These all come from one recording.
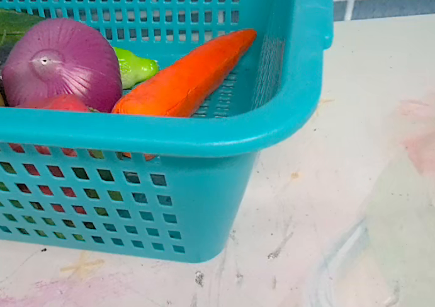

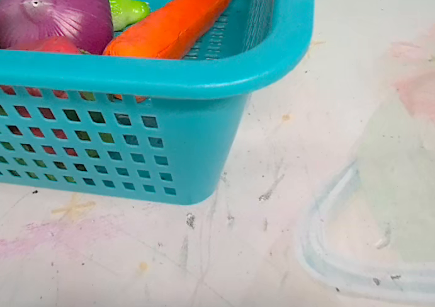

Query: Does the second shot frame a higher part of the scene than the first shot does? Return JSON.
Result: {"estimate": "no"}
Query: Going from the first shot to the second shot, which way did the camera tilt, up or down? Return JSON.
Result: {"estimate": "down"}
